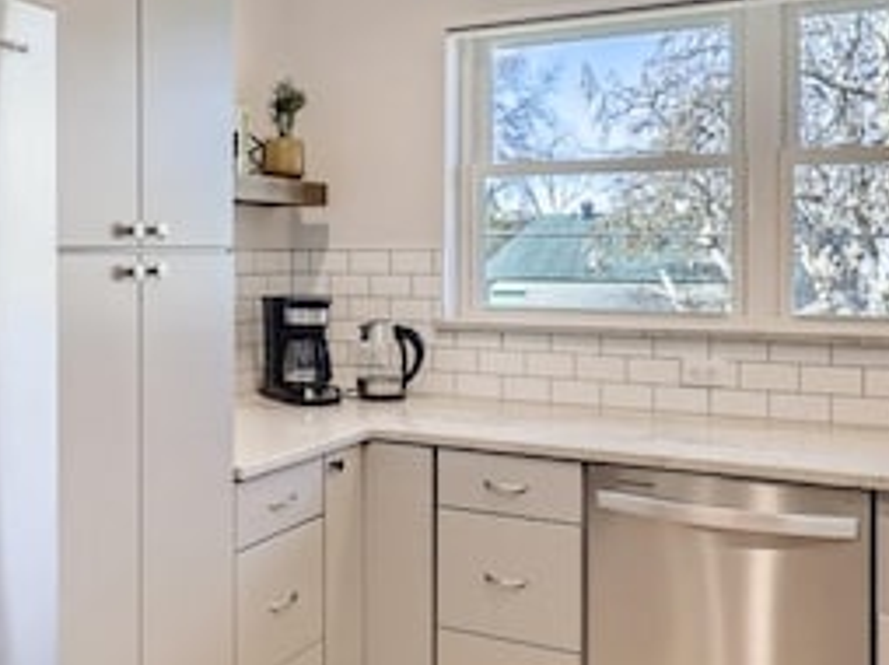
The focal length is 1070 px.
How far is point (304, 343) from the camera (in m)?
3.236
